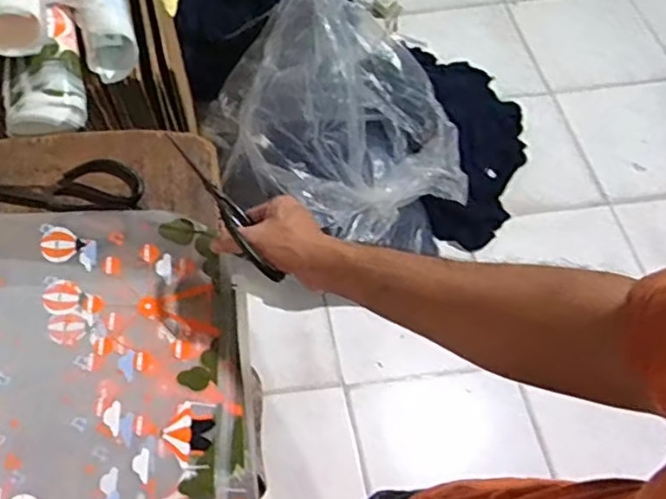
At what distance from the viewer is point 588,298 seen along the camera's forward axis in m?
0.462

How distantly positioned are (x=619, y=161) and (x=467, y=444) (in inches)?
36.75

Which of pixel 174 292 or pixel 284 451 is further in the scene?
pixel 284 451

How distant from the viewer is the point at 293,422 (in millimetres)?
1444

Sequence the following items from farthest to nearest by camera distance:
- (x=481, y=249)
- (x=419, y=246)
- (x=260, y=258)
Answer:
(x=481, y=249)
(x=419, y=246)
(x=260, y=258)

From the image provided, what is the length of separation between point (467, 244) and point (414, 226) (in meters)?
0.214

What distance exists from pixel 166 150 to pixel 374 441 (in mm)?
1002

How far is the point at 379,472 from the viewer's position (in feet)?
4.781

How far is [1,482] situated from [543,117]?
5.697 ft

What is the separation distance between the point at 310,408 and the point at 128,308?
0.915 meters

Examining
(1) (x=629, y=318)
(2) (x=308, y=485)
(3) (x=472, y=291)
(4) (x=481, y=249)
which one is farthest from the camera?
(4) (x=481, y=249)

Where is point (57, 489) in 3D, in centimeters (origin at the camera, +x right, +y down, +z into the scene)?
(-26.4, 23.2, 55.7)

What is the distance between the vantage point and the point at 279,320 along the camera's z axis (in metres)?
1.505

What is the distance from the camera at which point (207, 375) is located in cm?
61.5

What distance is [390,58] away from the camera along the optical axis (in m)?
1.626

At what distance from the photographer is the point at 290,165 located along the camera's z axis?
4.478ft

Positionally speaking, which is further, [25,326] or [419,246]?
[419,246]

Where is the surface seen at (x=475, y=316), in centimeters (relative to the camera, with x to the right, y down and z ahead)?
(10.2, 5.0, 50.1)

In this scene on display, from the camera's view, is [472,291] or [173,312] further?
[173,312]

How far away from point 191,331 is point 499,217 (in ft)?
4.170

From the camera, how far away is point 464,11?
2137mm

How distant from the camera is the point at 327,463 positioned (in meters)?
1.425

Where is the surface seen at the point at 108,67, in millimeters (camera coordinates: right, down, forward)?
(-320, -262, 834)
